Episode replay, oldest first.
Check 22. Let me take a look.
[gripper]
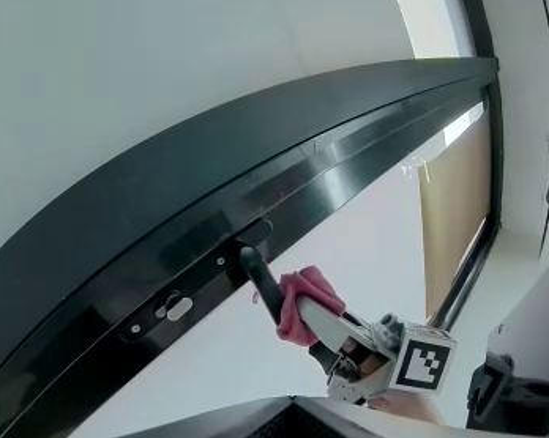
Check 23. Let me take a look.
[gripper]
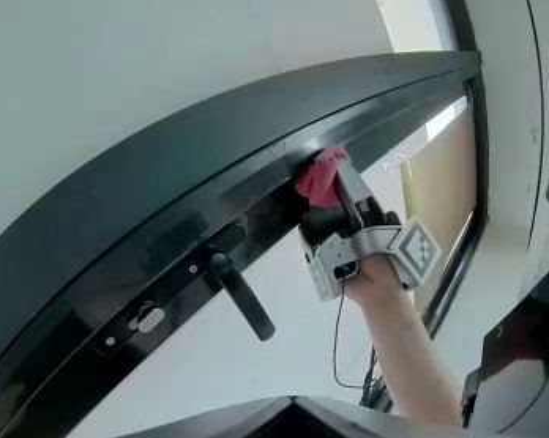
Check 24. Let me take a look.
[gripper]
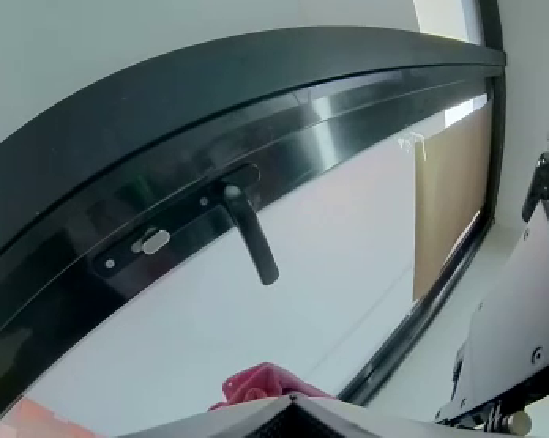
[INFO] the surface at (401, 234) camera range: 22.2 inches
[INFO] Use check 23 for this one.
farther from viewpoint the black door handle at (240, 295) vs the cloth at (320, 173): the cloth
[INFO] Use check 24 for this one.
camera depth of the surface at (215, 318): 12.6 inches
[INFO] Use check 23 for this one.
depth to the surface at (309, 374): 16.4 inches
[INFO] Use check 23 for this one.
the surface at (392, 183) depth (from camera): 20.5 inches
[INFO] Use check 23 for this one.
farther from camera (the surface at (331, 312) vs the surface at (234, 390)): the surface at (331, 312)
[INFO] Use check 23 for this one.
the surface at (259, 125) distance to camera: 9.6 inches
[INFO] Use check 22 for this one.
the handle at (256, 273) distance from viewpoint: 9.9 inches
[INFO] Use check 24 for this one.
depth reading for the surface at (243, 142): 9.6 inches
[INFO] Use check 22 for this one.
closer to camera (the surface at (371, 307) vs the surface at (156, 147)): the surface at (156, 147)
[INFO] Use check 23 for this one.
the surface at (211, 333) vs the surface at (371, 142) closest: the surface at (211, 333)
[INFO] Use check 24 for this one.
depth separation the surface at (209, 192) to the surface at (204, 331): 2.9 inches
